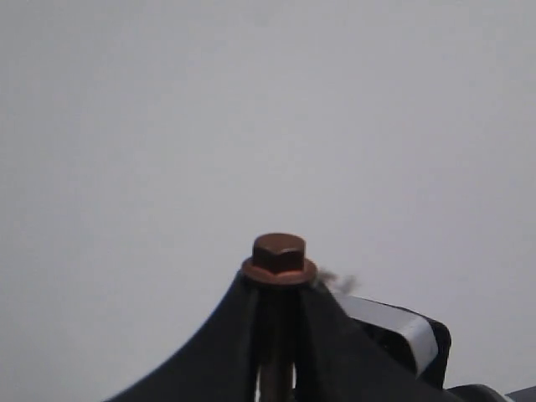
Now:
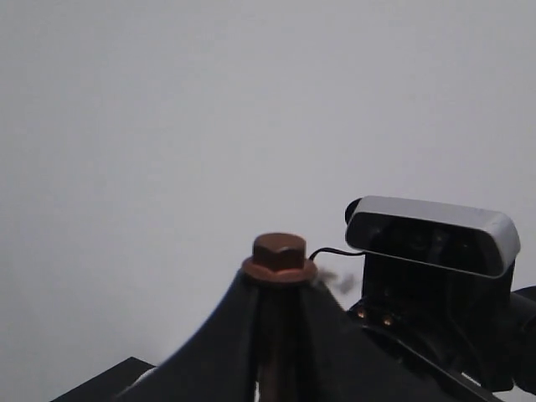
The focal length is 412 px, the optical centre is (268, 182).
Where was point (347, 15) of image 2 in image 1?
[319, 103]
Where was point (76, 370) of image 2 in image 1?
out of view
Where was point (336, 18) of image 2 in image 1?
[309, 104]
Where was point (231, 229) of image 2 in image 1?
[188, 293]
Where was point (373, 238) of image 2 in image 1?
moved
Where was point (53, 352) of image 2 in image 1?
out of view
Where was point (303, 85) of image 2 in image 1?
[274, 160]
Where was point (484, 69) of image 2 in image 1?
[438, 166]
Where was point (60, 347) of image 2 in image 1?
out of view
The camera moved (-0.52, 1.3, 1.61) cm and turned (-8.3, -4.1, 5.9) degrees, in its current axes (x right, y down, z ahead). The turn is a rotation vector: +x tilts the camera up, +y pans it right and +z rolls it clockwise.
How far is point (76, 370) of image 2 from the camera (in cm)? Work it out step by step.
Match in image 1: out of view, so can't triangulate
Depth by eye ≈ 85.2 cm
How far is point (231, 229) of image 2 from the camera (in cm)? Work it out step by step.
Match in image 1: (188, 293)
Lens distortion: small
Corrected for the turn = (188, 293) rotated by (8.3, 4.1, -5.9) degrees = (228, 236)
Shift in y = 236 − 229 = 7 px, too small to triangulate
Depth by eye ≈ 67.9 cm
